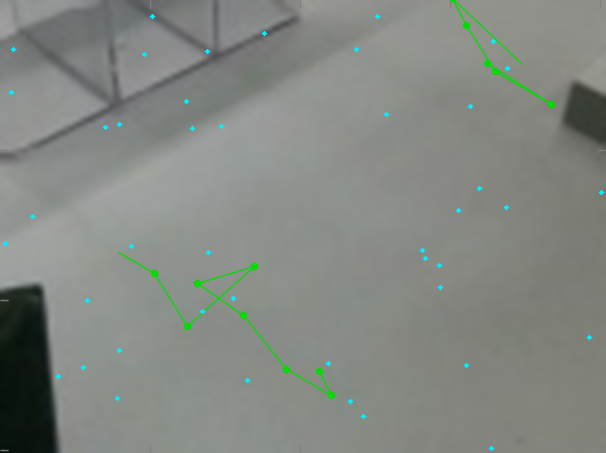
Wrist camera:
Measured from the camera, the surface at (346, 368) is 9.3 in away.
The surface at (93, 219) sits 10.7 in from the camera.
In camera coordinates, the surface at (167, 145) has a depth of 11.7 in.
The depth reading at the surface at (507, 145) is 11.9 in.
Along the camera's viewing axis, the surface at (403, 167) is 11.5 in out.
